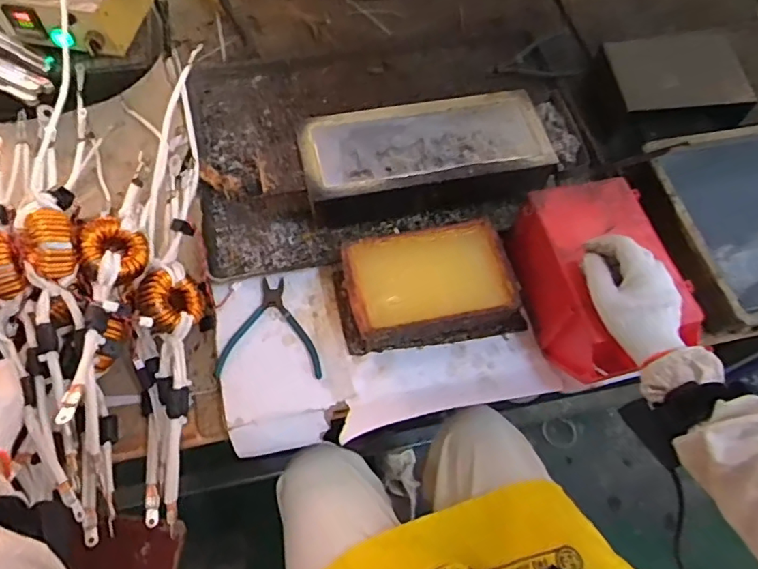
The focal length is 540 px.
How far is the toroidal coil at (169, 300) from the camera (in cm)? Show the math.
Edges: (133, 302), (206, 302)
Real size parallel to the image plane ≈ 8.8 cm
Size in the image = 206 - 133 = 73 px
Distance = focal length * real size / size in the image = 540 * 8.8 / 73 = 65.1 cm
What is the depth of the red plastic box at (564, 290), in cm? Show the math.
Edges: (552, 187), (631, 373)
Real size parallel to the image plane ≈ 24.7 cm
Size in the image = sqrt((631 - 552)^2 + (373 - 187)^2) = 202 px
Distance = focal length * real size / size in the image = 540 * 24.7 / 202 = 66.0 cm
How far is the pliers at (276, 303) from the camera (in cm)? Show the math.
Edges: (214, 371), (322, 371)
Real size parallel to the image plane ≈ 13.8 cm
Size in the image = 322 - 214 = 108 px
Distance = focal length * real size / size in the image = 540 * 13.8 / 108 = 69.0 cm
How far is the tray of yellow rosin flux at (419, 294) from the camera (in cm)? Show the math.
Edges: (338, 304), (515, 275)
Real size parallel to the image plane ≈ 22.9 cm
Size in the image = sqrt((515 - 338)^2 + (304 - 275)^2) = 179 px
Distance = focal length * real size / size in the image = 540 * 22.9 / 179 = 69.1 cm
